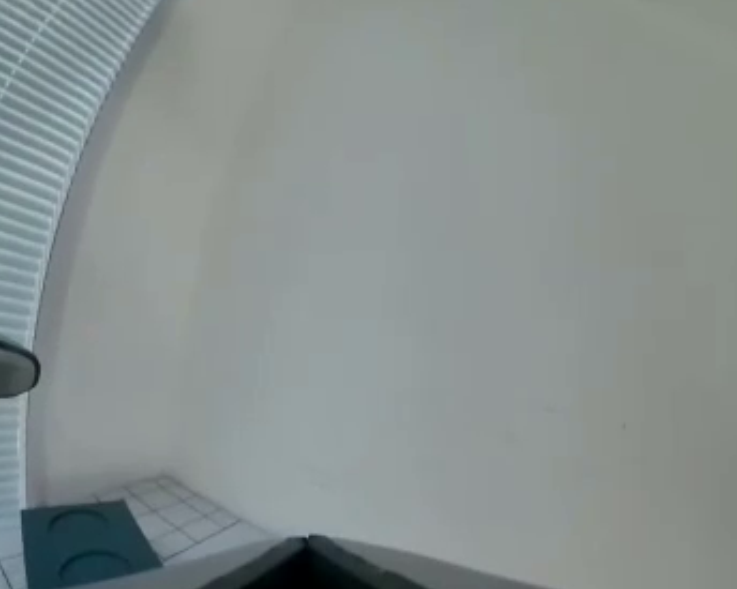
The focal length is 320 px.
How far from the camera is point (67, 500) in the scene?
1.064 ft

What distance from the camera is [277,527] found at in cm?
43.5

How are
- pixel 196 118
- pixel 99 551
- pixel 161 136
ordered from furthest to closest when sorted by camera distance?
pixel 196 118 → pixel 161 136 → pixel 99 551

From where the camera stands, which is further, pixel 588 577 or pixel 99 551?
pixel 588 577

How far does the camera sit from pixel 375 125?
59.1 centimetres

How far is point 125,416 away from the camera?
458 millimetres

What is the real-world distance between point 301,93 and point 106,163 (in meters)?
0.419

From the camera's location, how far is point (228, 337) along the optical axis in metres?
0.567

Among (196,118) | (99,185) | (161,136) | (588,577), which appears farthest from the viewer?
(196,118)

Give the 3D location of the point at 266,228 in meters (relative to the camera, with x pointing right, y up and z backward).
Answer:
(-0.186, 0.130, -0.602)

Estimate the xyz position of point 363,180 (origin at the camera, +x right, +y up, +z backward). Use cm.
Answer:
(-0.6, 19.3, -56.5)

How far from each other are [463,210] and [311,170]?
0.931 ft

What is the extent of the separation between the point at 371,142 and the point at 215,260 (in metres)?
0.371

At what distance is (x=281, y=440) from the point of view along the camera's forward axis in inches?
18.91

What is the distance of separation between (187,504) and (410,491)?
410 mm

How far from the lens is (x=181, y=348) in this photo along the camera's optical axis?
23.16 inches

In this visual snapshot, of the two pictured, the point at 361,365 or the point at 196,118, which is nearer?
the point at 361,365

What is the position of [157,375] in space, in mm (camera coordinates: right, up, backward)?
(-409, -142, -532)

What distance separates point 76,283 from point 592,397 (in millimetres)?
763

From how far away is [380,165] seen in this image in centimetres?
56.3

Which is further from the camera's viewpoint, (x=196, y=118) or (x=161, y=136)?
(x=196, y=118)

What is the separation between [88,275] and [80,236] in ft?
0.209

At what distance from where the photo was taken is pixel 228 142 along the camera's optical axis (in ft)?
2.252
